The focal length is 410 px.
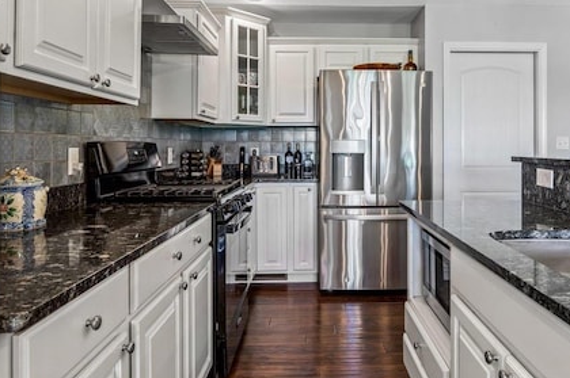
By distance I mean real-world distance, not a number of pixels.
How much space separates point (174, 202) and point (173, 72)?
1.24m

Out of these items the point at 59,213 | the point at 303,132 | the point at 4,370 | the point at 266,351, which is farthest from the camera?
the point at 303,132

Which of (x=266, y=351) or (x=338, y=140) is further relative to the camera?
(x=338, y=140)

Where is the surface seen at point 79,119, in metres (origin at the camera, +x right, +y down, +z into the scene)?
(-0.96, -0.33, 2.05)

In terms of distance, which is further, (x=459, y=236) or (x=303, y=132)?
(x=303, y=132)

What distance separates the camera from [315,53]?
3.69m

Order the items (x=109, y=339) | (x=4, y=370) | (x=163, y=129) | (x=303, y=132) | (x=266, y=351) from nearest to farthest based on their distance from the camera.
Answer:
(x=4, y=370), (x=109, y=339), (x=266, y=351), (x=163, y=129), (x=303, y=132)

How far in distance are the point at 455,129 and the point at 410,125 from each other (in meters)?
0.56

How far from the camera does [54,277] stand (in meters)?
0.97

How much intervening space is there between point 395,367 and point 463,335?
1046mm

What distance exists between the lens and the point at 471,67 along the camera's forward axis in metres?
3.53

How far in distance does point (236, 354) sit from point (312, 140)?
7.37ft

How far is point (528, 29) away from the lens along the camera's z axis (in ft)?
11.2

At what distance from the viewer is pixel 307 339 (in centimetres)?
258

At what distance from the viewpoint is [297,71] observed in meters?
3.73

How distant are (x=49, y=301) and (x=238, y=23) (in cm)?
312

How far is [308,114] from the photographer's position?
3.77 meters

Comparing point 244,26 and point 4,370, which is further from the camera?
point 244,26

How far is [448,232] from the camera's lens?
4.42 feet

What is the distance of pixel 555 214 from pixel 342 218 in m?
1.86

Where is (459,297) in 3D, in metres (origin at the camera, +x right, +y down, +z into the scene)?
(0.56, 0.35, 1.30)

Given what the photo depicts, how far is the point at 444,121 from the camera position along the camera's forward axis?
138 inches

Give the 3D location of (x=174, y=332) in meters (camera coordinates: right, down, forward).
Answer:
(-0.39, 0.51, 1.58)
